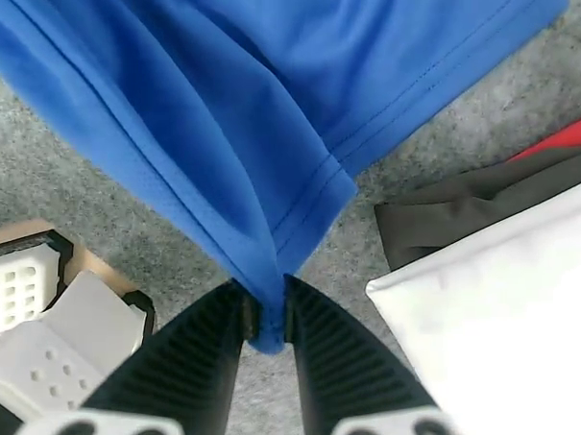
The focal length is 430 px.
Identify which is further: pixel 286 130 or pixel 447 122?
pixel 447 122

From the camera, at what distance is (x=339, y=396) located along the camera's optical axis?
3.44 inches

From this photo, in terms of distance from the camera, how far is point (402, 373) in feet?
0.296

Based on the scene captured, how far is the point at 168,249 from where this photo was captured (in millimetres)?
233

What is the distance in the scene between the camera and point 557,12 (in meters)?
0.189

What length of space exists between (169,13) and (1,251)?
0.153 m

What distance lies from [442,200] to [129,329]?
6.29 inches

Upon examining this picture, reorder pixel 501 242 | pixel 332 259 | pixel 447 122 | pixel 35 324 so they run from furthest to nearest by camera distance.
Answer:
pixel 332 259, pixel 447 122, pixel 501 242, pixel 35 324

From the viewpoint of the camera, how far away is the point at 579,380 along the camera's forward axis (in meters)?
0.203

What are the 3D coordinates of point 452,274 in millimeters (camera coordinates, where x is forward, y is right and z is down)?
(191, 72, 25)

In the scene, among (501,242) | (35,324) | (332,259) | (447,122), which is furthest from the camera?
(332,259)

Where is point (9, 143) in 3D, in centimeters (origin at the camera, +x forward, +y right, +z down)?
(20.9, -13.4, -3.5)

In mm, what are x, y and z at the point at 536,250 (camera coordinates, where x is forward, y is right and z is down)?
(185, 106, 14)

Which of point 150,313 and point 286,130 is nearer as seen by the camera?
point 286,130

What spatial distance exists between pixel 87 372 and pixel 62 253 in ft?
0.287

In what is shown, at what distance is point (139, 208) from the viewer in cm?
22.4

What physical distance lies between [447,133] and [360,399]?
0.163 m

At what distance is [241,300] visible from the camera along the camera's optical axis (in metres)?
0.121

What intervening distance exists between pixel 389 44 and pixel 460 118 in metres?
0.052

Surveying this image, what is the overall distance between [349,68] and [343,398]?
0.151 meters

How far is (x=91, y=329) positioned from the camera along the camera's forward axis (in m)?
0.182

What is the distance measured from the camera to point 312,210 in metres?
0.191
